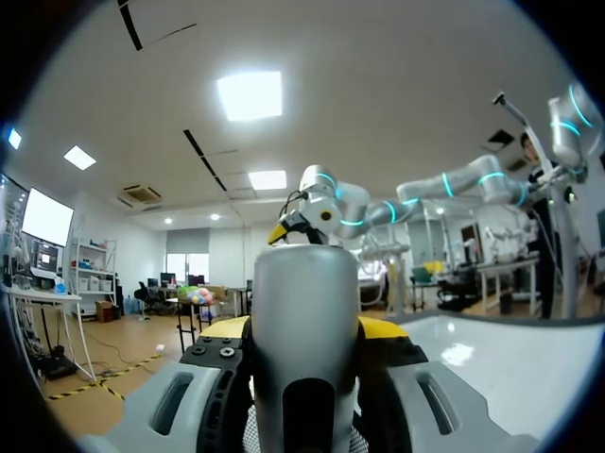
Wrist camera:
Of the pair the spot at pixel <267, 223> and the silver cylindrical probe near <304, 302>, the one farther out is the spot at pixel <267, 223>.
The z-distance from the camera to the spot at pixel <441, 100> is 1.52m.
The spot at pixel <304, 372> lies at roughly 0.07m from the camera.
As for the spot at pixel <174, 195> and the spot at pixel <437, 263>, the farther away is the spot at pixel <437, 263>.
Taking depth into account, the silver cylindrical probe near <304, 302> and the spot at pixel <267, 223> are 5.06m apart.
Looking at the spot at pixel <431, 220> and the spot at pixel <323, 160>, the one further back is the spot at pixel <431, 220>.
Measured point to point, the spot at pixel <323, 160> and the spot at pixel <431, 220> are 3.54m apart.
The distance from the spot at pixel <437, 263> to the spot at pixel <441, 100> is 3.77m.
